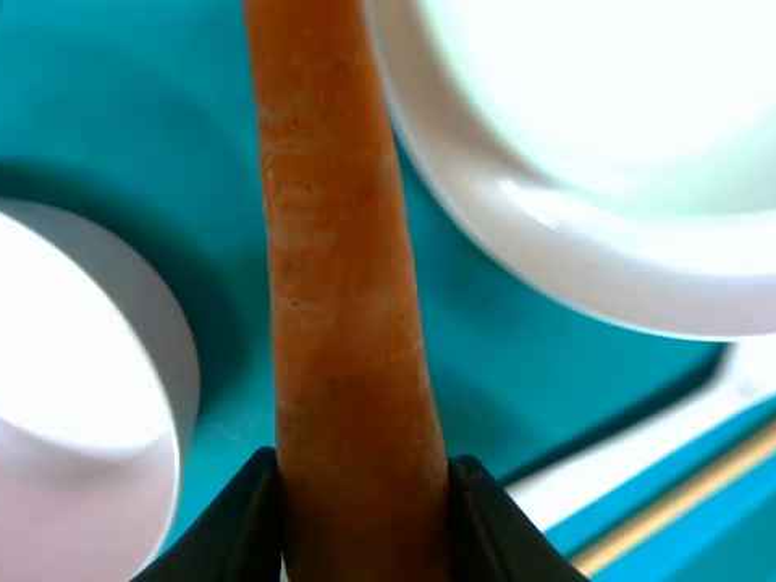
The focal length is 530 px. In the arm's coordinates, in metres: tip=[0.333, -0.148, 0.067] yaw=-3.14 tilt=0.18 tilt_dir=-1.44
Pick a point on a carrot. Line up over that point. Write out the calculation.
Carrot: pixel (362, 463)
Spot straight below the gripper: (361, 478)
Gap right in the picture ≈ 0.000 m
Gap up in the picture ≈ 0.012 m
Picture right, in the arm's axes = (cos(yaw), sin(yaw)) = (cos(-3.14), sin(-3.14)) = (-1.000, -0.002)
Picture up, in the arm's axes = (-sin(yaw), cos(yaw)) = (0.002, -1.000)
Move = gap right × picture right + gap up × picture up = 0.000 × (-1.000, -0.002) + 0.012 × (0.002, -1.000) = (0.000, -0.012) m
Goal = tip + move = (0.333, -0.148) + (0.000, -0.012) = (0.333, -0.160) m
Distance to move = √(0.000² + (-0.012)²) = 0.012 m
Lined up already (within 0.02 m)? 0.012 < 0.02, so yes
